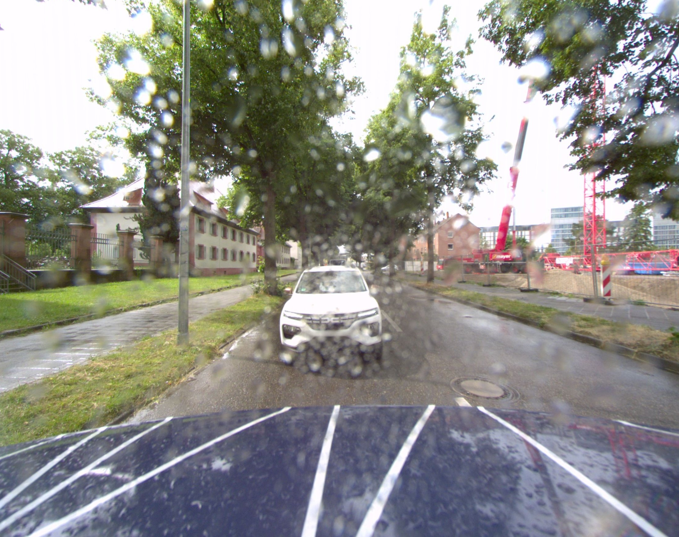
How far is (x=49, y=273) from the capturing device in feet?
47.5

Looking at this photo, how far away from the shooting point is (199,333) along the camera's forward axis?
6.47 metres

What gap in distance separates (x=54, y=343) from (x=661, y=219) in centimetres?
1300

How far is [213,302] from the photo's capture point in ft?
37.2

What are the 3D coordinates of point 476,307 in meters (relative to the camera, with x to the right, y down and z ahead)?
(4.93, 1.39, 10.15)

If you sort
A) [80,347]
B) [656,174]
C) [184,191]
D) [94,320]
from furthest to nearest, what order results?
[94,320] > [656,174] > [80,347] > [184,191]

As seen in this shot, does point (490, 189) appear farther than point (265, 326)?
Yes

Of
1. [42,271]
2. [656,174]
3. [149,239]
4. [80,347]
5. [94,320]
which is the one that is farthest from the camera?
[149,239]

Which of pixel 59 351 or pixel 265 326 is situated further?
pixel 265 326

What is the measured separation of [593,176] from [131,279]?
25159 millimetres

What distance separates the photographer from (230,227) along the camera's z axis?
3877 centimetres

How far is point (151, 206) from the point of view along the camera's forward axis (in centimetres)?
2402

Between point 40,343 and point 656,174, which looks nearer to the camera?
point 40,343

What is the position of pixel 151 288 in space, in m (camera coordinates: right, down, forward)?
(-9.57, 1.00, 14.11)

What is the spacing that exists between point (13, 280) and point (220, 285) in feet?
28.7

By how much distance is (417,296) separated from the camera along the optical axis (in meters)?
14.1

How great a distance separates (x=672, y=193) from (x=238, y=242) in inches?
1655

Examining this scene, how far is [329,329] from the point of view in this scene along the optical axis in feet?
12.9

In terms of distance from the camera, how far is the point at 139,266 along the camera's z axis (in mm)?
25475

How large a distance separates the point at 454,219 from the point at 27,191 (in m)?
68.3

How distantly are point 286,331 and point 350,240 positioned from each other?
71882 mm

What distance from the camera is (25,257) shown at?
43.9 ft

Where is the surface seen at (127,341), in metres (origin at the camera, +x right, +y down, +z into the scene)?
(-4.38, 1.51, 5.75)
